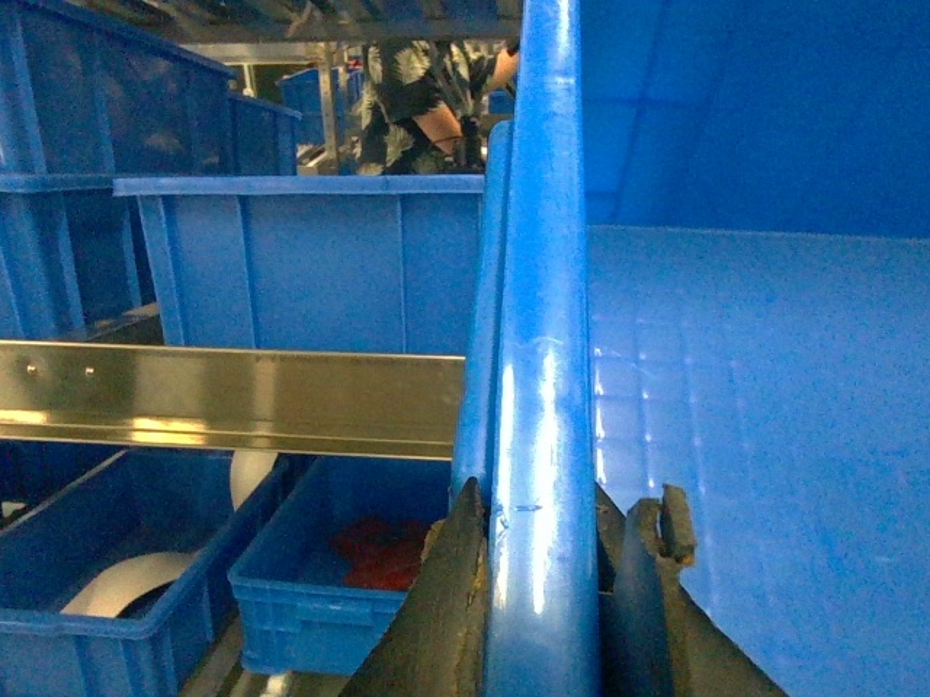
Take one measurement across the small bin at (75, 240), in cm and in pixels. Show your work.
Physical size ≈ 15.0 cm
Endpoints: (75, 176), (75, 328)
Apparent size = 328 − 176 = 152 px
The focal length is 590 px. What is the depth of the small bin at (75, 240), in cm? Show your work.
Depth = focal length × physical size / apparent size = 590 × 15.0 / 152 = 58.2 cm
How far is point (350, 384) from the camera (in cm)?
51.0
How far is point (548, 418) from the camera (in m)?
0.097
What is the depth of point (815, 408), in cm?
26.9
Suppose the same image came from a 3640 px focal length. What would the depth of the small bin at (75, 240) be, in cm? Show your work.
Depth = focal length × physical size / apparent size = 3640 × 15.0 / 152 = 359.2 cm
